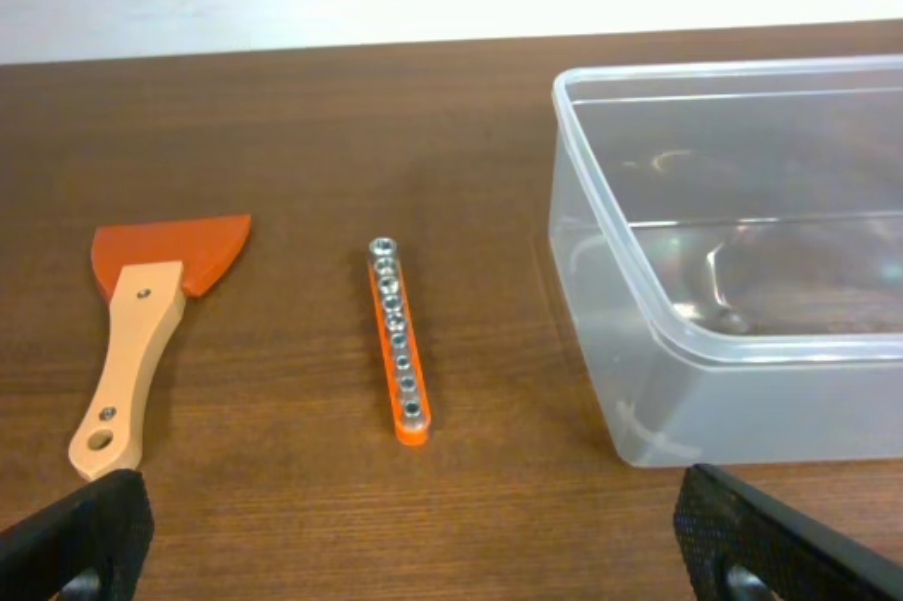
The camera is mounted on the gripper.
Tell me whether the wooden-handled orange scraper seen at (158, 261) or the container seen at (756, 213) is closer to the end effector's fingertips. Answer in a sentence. That would be the wooden-handled orange scraper.
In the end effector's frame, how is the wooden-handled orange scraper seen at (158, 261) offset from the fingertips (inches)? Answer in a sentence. Move 5.9 inches to the left, 1.9 inches down and 9.0 inches forward.
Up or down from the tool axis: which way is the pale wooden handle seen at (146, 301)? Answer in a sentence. In the gripper's own frame, the vertical direction toward the pale wooden handle seen at (146, 301) is down.
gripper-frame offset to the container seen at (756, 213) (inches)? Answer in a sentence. Using the gripper's own axes, the move from the fingertips to the container seen at (756, 213) is 8.4 inches to the right, 1.3 inches down and 10.6 inches forward.
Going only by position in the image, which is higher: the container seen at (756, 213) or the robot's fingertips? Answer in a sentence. The container seen at (756, 213) is higher in the image.
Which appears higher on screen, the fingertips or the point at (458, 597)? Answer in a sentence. In the picture, the fingertips appear higher than the point at (458, 597).
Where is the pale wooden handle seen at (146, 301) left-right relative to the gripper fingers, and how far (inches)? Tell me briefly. Something like 5.6 inches to the left.
